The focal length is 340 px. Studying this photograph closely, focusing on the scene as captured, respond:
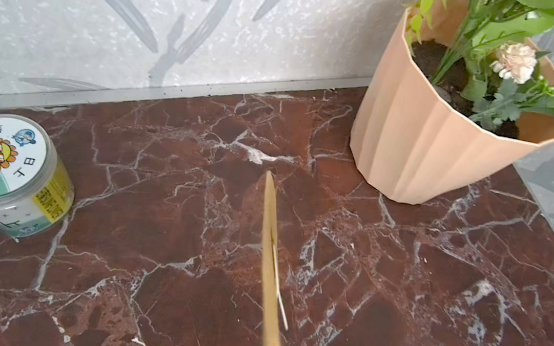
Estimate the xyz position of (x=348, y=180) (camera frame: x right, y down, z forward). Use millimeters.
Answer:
(100, 11, 487)

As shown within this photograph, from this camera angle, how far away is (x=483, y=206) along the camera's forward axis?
1.728ft

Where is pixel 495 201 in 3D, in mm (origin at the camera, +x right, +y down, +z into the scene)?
(338, 41, 539)

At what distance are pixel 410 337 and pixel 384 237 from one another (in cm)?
11.5

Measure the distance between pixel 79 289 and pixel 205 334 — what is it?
0.13 meters

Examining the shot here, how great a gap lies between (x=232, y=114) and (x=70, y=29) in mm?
214

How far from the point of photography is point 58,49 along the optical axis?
41.1 cm

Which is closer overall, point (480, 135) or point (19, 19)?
point (480, 135)

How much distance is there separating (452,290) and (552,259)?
0.19 m

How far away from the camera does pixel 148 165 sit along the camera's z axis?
0.42 meters

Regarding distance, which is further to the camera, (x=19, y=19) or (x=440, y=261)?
(x=440, y=261)

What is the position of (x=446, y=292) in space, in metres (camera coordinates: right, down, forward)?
(0.216, 0.143, 0.444)

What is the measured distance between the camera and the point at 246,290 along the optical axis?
383mm

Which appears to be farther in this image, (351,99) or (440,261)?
(351,99)

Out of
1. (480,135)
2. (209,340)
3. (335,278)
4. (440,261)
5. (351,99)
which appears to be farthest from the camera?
(351,99)

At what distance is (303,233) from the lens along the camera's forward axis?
16.98 inches

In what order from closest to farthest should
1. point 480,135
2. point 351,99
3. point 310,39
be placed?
point 480,135
point 310,39
point 351,99

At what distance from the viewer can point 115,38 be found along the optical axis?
1.386 ft

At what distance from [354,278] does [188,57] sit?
35.2 cm

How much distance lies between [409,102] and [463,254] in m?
0.24

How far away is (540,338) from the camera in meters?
0.45

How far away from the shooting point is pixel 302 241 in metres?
0.43

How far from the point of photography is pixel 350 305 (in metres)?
0.40
